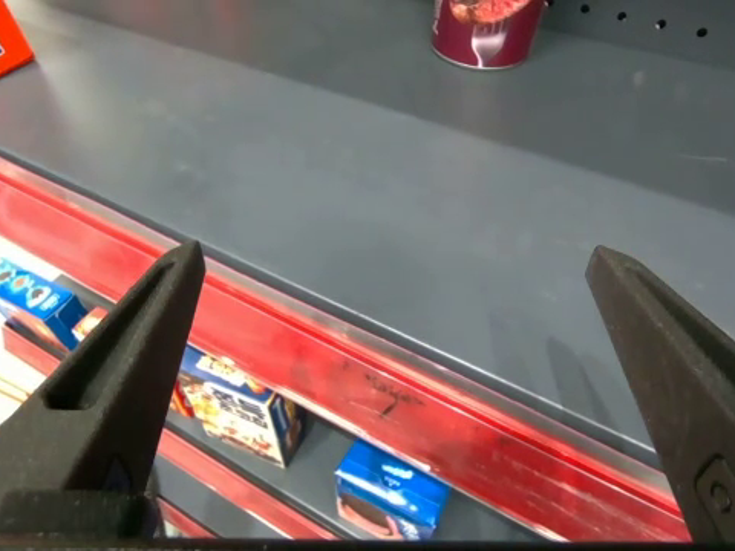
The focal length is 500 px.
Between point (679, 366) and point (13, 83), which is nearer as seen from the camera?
point (679, 366)

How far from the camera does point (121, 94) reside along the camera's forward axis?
282 millimetres

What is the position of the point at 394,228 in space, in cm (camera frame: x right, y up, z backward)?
(1.1, 2.0, -21.5)

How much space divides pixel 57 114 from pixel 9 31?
73 millimetres

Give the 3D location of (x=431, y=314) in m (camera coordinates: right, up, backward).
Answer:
(0.024, -0.015, -0.189)

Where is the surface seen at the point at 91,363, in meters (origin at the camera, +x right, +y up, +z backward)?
(-0.046, -0.015, -0.082)

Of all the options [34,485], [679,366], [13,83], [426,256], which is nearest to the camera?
[34,485]

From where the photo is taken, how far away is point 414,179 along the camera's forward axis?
0.765 ft

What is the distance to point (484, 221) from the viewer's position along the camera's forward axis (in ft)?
0.711

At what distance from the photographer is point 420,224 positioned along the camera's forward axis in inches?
8.51

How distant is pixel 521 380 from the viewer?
0.173m

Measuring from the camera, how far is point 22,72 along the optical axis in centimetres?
30.0

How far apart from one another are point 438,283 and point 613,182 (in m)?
0.105

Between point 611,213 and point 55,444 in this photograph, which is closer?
point 55,444

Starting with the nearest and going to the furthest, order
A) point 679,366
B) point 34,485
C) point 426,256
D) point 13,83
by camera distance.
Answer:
point 34,485 → point 679,366 → point 426,256 → point 13,83

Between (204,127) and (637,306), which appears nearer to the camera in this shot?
(637,306)

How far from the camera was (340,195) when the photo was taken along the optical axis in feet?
0.747

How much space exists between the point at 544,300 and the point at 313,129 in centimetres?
14.5

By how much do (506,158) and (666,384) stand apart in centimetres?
17.2

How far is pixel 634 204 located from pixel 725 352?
0.504ft

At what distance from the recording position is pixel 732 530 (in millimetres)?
74

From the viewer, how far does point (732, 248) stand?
0.205 m
